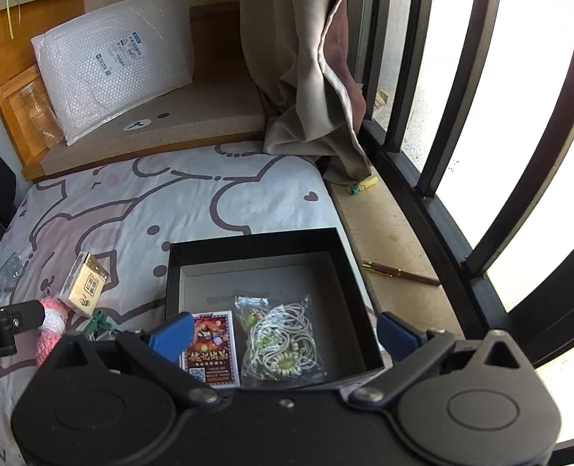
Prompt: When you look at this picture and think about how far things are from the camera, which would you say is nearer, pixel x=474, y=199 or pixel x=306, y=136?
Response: Pixel x=474, y=199

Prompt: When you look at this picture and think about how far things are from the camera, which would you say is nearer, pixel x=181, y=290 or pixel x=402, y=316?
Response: Pixel x=181, y=290

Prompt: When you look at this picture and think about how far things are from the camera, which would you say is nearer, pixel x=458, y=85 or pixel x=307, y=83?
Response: Pixel x=458, y=85

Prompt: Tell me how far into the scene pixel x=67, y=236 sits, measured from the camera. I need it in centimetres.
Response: 39.6 cm

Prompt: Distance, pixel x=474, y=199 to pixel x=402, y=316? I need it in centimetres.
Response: 20.2 cm

